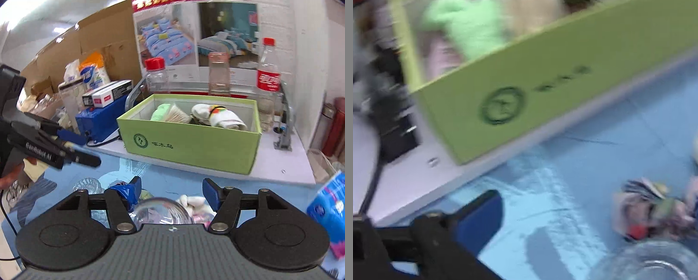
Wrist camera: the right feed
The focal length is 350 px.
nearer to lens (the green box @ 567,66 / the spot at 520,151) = green box @ 567,66
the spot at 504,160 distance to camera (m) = 0.289
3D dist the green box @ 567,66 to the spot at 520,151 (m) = 0.082
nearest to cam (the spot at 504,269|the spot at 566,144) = spot at 504,269
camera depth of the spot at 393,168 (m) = 0.291
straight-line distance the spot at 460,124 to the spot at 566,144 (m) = 0.092
